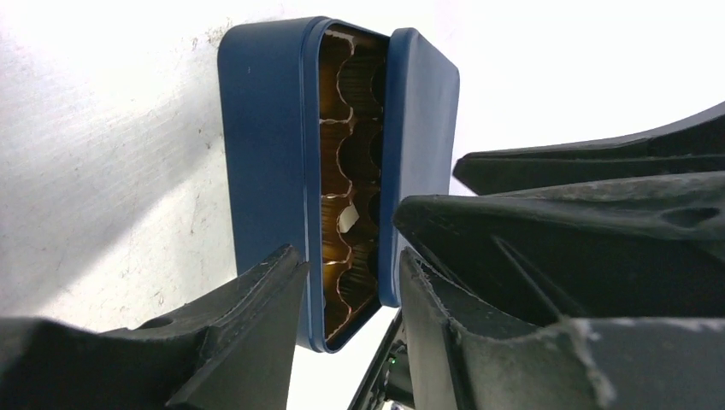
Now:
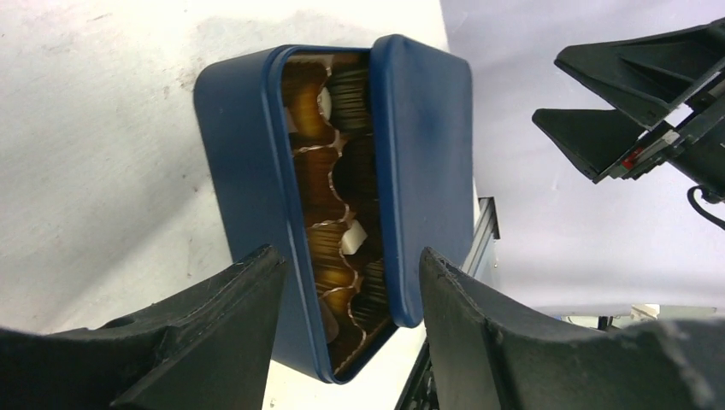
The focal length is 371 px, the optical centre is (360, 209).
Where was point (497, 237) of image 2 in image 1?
hidden
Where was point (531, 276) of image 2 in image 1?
hidden
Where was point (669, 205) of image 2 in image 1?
hidden
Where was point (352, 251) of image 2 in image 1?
[345, 230]
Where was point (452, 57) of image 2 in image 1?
[447, 60]
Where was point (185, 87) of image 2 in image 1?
[212, 43]
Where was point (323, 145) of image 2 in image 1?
[338, 120]
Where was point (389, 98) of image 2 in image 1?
[402, 86]
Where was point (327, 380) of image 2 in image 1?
[319, 349]
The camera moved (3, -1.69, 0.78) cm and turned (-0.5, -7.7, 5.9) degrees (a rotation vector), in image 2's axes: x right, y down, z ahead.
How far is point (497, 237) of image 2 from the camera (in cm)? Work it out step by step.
Match in image 1: hidden, so can't triangulate
Depth by eye ≈ 67.2 cm
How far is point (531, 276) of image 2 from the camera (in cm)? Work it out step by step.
Match in image 1: hidden, so can't triangulate
Depth by eye ≈ 70.4 cm
